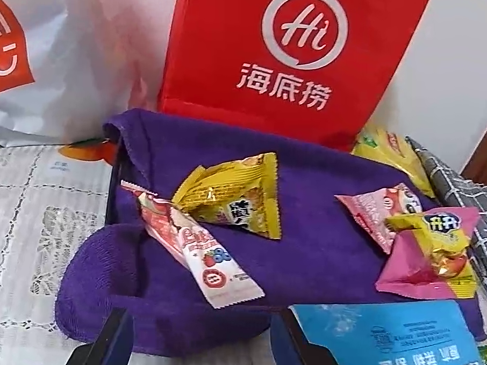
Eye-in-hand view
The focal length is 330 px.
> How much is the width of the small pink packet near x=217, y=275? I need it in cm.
2.6
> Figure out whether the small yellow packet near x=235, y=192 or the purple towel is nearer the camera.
small yellow packet
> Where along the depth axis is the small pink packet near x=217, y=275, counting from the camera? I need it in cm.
18.5
